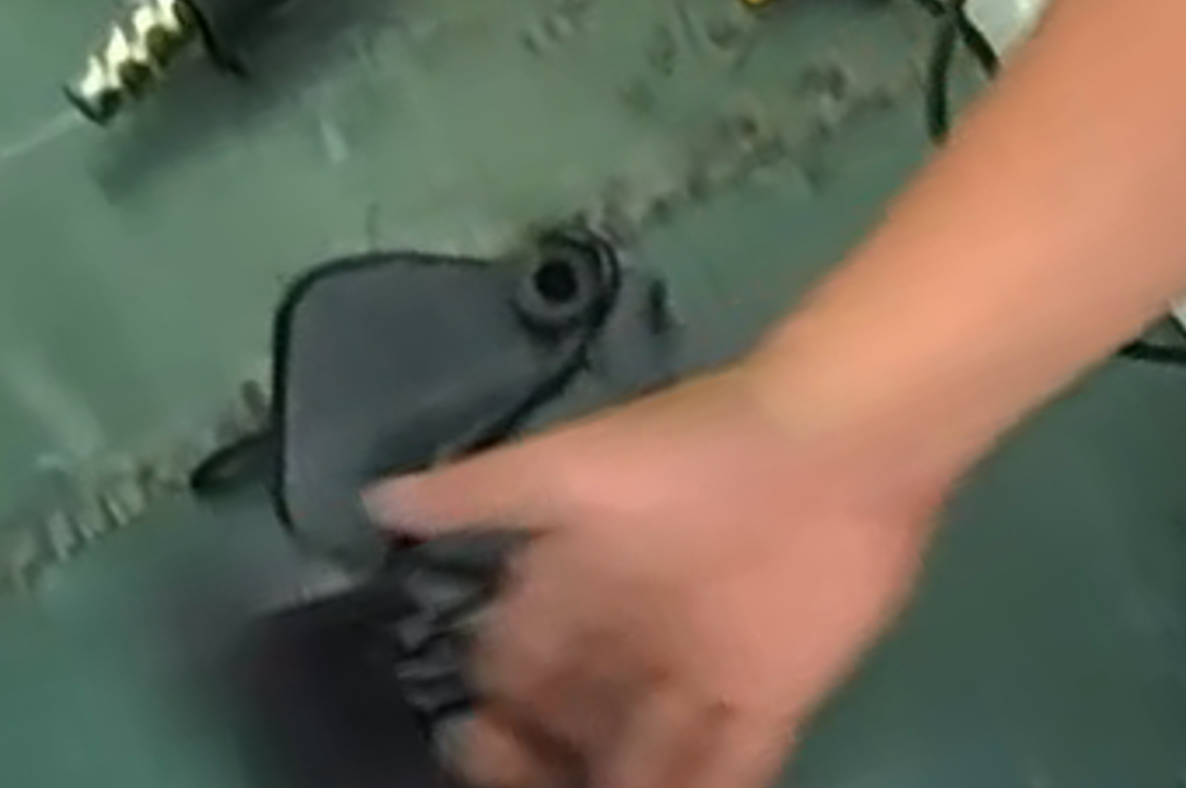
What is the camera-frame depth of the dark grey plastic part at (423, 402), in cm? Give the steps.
Edges: (287, 532), (604, 238)
Actual size across the view ≈ 15.4 cm
Size in pixels = √((604 − 287)² + (532 − 238)²) = 432 px
Focal length ≈ 2240 px
Distance = focal length × actual size / size in pixels = 2240 × 15.4 / 432 = 79.9 cm
